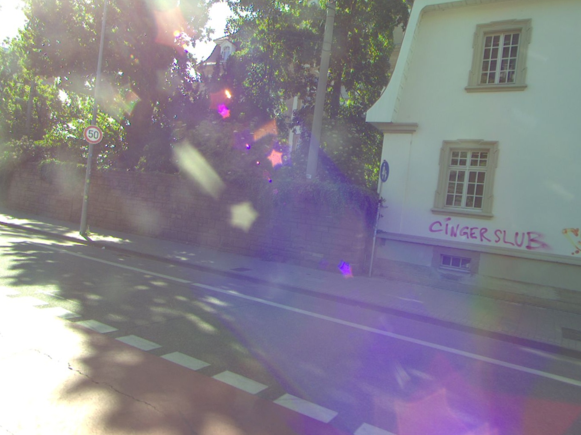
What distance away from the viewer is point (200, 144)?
14.9 m

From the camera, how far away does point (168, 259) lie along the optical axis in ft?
37.2

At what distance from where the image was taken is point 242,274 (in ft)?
33.4

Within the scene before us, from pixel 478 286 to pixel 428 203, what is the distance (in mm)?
2490

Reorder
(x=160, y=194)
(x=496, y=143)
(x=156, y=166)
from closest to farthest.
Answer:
(x=496, y=143), (x=160, y=194), (x=156, y=166)

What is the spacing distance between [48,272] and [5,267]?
2.38 ft

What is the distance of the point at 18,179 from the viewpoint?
21451 millimetres

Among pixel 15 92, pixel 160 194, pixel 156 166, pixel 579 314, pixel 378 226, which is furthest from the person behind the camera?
pixel 15 92

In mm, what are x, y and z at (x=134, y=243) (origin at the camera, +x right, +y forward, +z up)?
(-5179, 14010, -815)

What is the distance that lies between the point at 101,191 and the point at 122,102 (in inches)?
228

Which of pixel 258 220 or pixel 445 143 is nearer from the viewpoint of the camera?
pixel 445 143

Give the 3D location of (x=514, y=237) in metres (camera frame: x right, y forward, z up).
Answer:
(5.68, 10.69, -0.48)

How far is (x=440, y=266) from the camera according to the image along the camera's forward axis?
1153 cm

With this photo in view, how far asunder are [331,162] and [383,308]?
1004 cm

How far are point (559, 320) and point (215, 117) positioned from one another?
1350cm

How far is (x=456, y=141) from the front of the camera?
37.6 ft

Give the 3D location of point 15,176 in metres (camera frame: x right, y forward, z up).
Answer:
(-14.18, 21.80, 2.05)

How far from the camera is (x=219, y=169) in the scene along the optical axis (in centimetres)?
1429

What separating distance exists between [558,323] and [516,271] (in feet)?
7.28

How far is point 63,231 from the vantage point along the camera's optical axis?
1513 centimetres

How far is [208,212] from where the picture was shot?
1457 cm

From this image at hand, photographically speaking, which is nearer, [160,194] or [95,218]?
[160,194]

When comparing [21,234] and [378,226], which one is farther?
[21,234]
